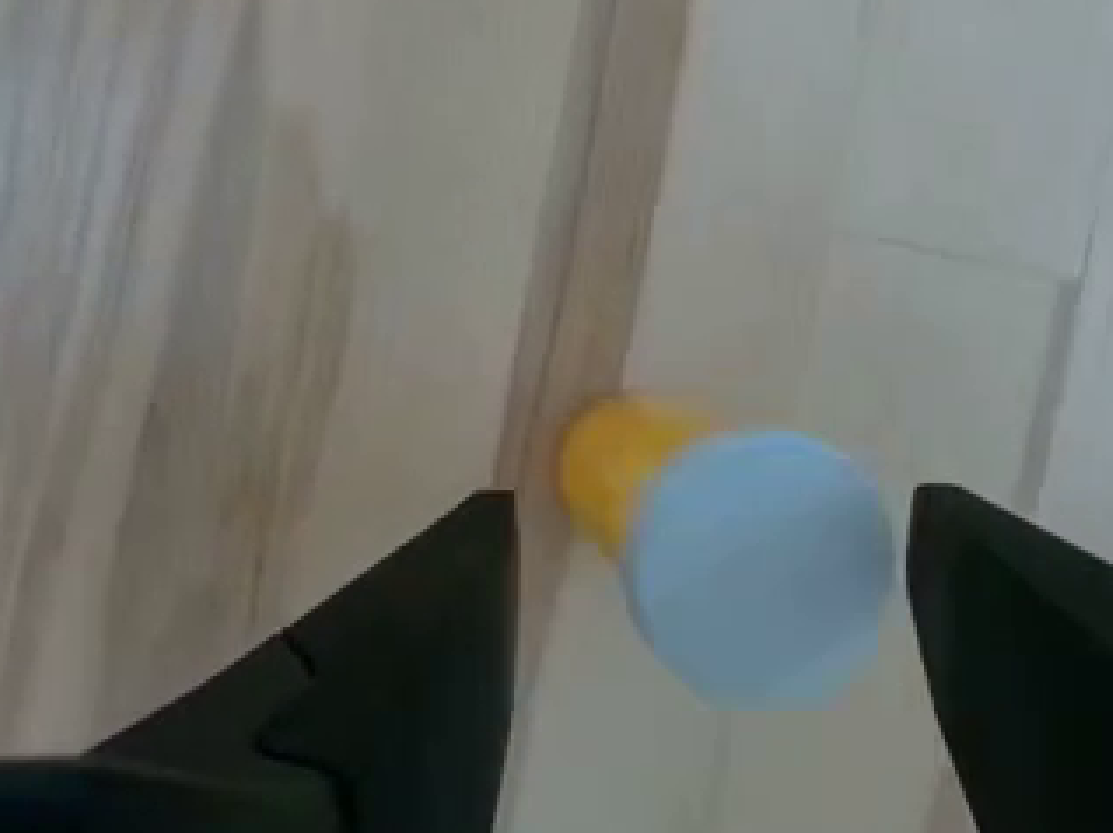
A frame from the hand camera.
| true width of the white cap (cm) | 2.6 |
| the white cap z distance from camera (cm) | 10.5 |
